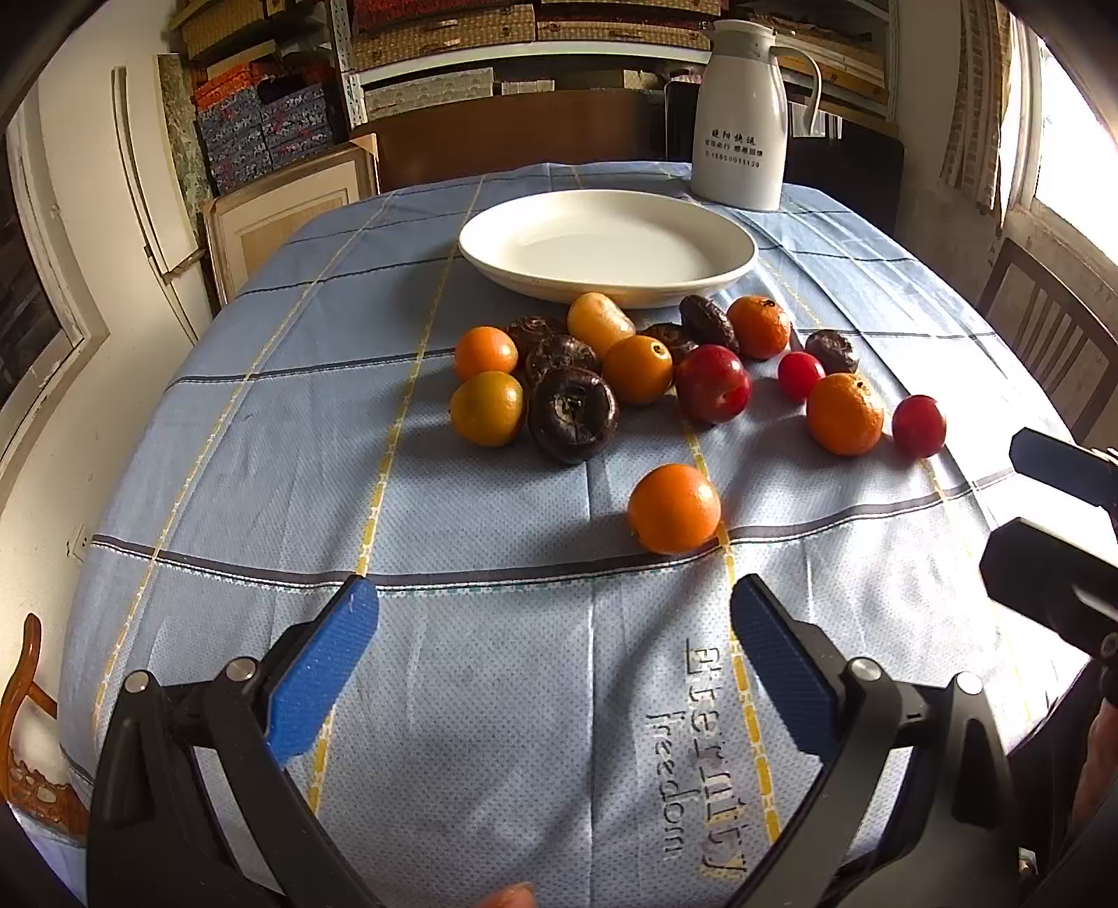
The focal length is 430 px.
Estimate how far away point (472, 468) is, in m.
0.210
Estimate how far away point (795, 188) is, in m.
0.570
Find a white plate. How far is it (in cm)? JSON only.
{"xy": [646, 250], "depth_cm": 36.2}
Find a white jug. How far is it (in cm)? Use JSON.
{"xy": [739, 149], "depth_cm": 42.7}
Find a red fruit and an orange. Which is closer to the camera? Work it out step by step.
Red fruit: pixel (712, 379), depth ≈ 20.2 cm
Orange: pixel (673, 506), depth ≈ 15.5 cm
Compare the depths: 15.5 < 20.2
Closer: orange
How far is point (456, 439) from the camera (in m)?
0.224
